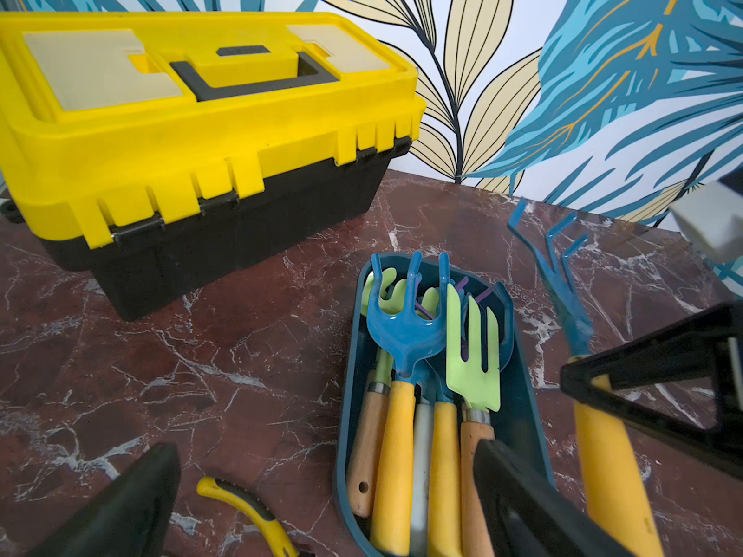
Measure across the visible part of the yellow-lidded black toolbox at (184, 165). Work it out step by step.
Real size ≈ 33.3 cm
Edges: (0, 166), (386, 165)
Size in pixels = sqrt((386 - 0)^2 + (166 - 165)^2) = 386 px
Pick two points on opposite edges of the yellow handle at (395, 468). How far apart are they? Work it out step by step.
Real size ≈ 2.4 cm
Edges: (378, 467), (412, 469)
Size in pixels = sqrt((412 - 378)^2 + (469 - 467)^2) = 34 px
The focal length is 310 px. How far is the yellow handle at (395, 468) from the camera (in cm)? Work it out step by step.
Depth = focal length * real size / size in pixels = 310 * 2.4 / 34 = 21.9 cm
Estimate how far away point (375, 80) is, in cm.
28.4
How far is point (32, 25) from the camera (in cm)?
21.3
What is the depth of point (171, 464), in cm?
9.1
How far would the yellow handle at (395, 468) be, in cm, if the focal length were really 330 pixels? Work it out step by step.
Depth = focal length * real size / size in pixels = 330 * 2.4 / 34 = 23.3 cm
